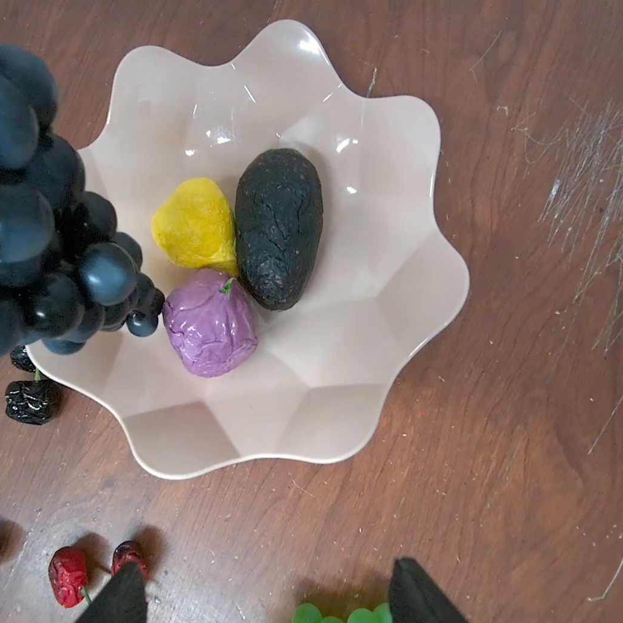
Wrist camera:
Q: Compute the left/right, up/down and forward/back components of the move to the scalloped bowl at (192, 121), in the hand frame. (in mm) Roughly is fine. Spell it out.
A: forty-eight millimetres left; ninety-four millimetres up; two hundred forty-six millimetres forward
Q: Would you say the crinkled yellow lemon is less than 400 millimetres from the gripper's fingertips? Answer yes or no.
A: yes
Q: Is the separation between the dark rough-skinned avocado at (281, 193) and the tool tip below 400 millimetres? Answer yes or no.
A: yes
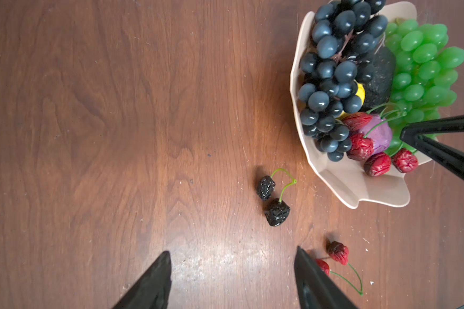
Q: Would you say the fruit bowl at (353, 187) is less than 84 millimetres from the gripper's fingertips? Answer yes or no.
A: no
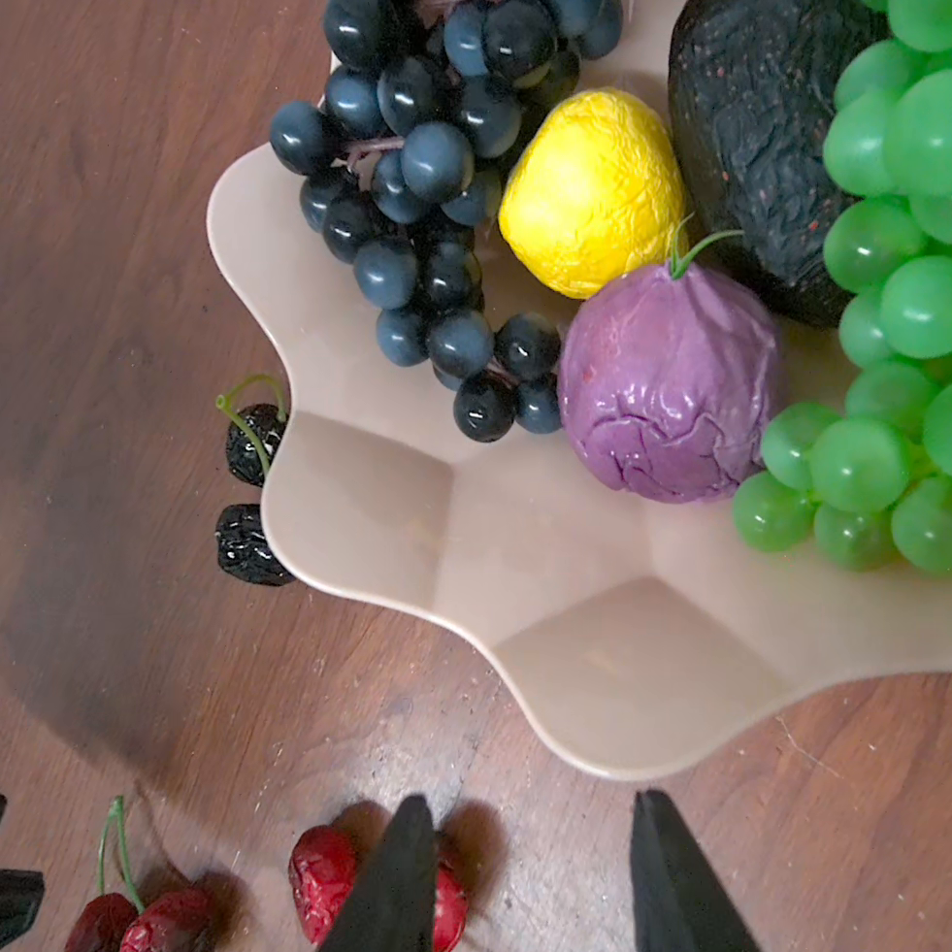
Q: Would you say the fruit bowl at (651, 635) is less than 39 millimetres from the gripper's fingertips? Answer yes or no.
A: no
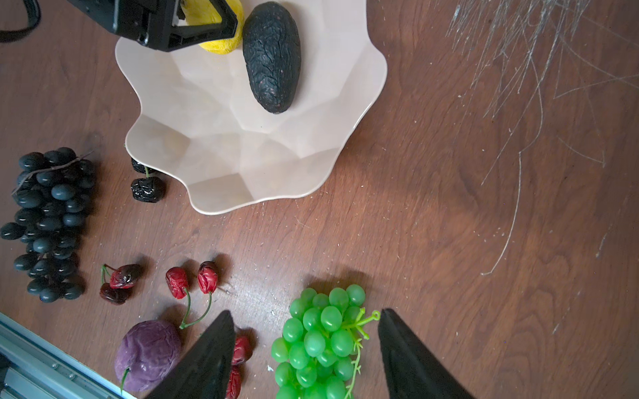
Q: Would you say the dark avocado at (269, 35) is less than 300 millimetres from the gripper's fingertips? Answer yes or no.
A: yes
